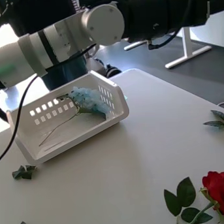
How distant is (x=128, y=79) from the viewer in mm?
1163

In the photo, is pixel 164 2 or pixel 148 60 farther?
pixel 148 60

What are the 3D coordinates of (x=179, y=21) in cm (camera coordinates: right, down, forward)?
(12.5, -16.5, 48.5)

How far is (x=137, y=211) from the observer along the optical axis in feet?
1.84

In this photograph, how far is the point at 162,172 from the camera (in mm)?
640

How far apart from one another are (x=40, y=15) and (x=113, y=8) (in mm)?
1057

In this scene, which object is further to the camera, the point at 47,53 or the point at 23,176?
the point at 23,176

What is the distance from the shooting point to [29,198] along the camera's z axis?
69.4 cm

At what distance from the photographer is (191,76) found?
2.63 m

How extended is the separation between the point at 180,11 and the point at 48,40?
9.52 inches

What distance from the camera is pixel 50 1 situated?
1.36 meters

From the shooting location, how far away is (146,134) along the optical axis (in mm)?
791

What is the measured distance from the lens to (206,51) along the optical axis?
9.902 feet

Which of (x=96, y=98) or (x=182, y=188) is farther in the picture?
(x=96, y=98)

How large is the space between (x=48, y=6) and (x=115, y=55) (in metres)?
2.46

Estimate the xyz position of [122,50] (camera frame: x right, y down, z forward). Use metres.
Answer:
(0.164, -0.913, 3.892)

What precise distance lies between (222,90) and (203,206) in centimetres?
192.9

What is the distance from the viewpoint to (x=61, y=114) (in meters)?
1.02

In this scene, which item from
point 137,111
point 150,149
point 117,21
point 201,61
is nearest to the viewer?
point 117,21

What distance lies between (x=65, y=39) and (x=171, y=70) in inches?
99.67

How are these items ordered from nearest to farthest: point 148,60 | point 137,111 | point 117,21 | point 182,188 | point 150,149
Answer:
point 117,21 < point 182,188 < point 150,149 < point 137,111 < point 148,60

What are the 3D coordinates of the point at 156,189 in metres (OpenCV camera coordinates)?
(0.105, 0.185, 0.597)

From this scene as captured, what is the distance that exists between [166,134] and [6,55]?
49.3cm
